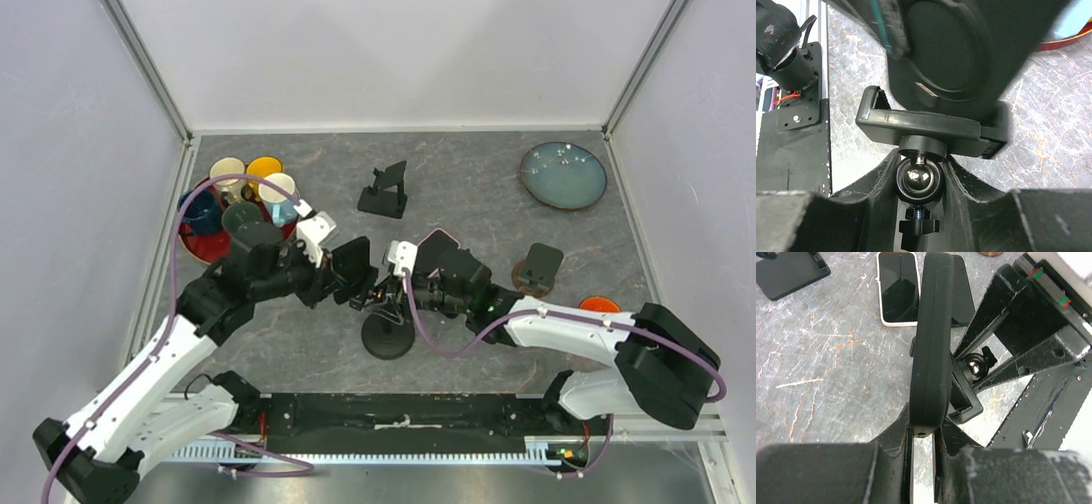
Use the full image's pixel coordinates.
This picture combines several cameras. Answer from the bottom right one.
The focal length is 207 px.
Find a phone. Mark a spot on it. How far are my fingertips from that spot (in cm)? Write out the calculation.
Where the fingertips would meet: pixel (924, 404), depth ≈ 14.9 cm
Phone: pixel (932, 330), depth ≈ 7.7 cm
Forward = object depth − fingertip depth = 7.7 − 14.9 = -7.2 cm
Right of the fingertips ≈ 0.4 cm
Down from the fingertips ≈ -3.7 cm
Straight-line distance = √(forward² + right² + down²) = √((-7.2)² + 0.4² + (-3.7)²) = 8.1 cm
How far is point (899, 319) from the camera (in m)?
0.366
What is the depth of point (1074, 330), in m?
0.125
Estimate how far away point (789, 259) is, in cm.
35.5
